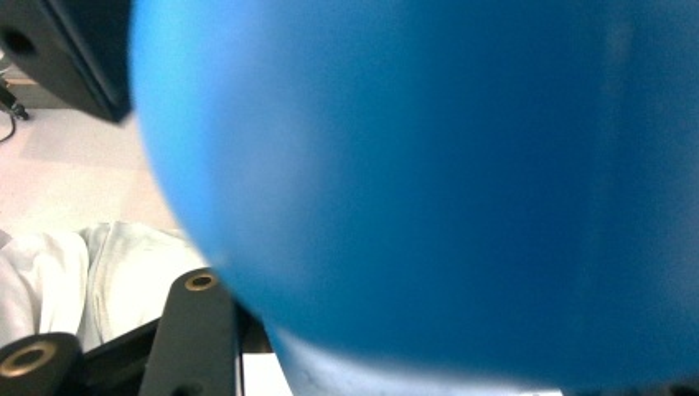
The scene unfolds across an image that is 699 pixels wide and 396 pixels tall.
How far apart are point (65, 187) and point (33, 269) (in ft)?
2.880

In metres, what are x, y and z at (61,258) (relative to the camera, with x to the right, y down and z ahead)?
(-0.322, 0.068, 0.399)

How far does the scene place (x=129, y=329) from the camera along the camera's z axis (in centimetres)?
40.2

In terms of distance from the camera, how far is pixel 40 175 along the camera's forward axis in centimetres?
109.6

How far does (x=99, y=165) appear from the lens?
111.1cm

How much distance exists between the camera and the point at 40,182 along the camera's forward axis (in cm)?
108.4

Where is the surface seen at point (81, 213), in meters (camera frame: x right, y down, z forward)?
(-0.771, 0.047, 1.026)

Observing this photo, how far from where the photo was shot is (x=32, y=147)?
115.0cm

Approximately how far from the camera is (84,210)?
3.386ft

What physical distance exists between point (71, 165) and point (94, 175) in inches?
3.72

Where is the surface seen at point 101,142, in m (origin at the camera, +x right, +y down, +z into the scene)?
(-0.804, -0.178, 1.155)

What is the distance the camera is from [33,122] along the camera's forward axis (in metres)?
1.198

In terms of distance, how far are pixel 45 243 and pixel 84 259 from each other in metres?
0.044

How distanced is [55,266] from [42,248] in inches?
1.16

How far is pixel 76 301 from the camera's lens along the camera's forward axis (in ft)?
1.261

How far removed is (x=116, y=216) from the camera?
102.0 cm
